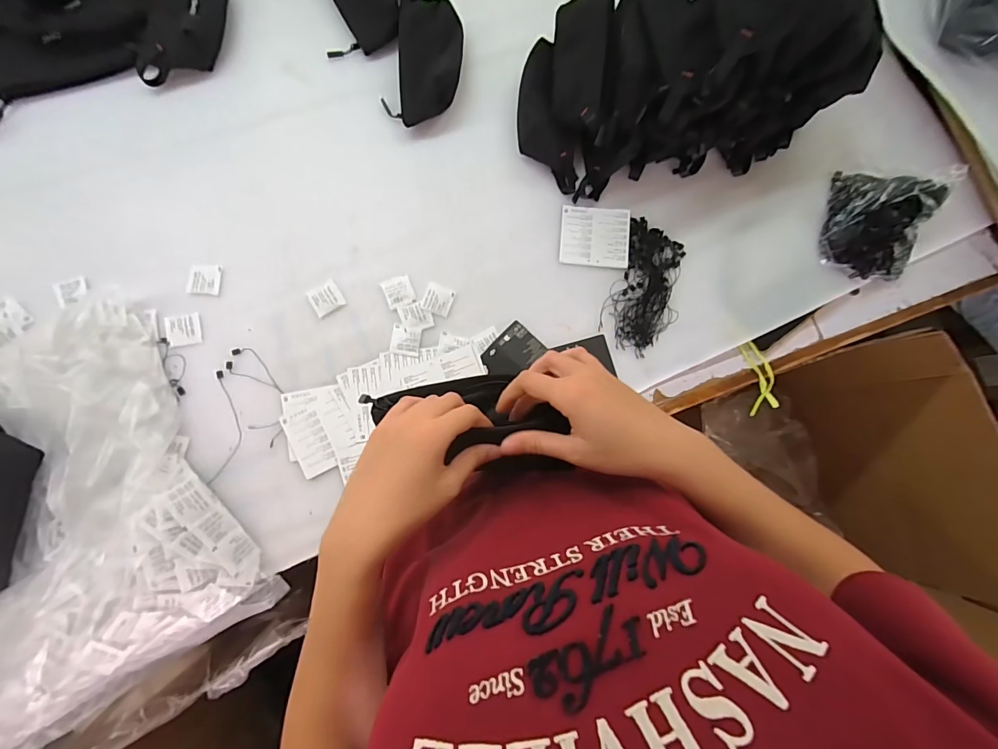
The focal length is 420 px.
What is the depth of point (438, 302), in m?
0.58
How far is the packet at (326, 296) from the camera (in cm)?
57.8
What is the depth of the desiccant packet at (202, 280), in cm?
57.1
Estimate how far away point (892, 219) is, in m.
0.57
